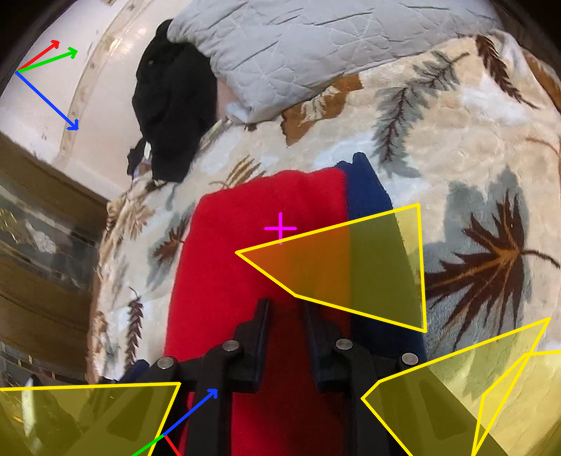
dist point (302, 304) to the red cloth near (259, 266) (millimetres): 39
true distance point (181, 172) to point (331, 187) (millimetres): 371
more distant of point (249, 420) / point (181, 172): point (181, 172)
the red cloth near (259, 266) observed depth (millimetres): 137
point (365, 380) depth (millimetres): 59
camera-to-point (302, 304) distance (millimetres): 114
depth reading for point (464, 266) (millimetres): 100
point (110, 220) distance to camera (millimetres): 592
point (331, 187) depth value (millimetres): 137
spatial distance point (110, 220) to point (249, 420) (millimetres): 815
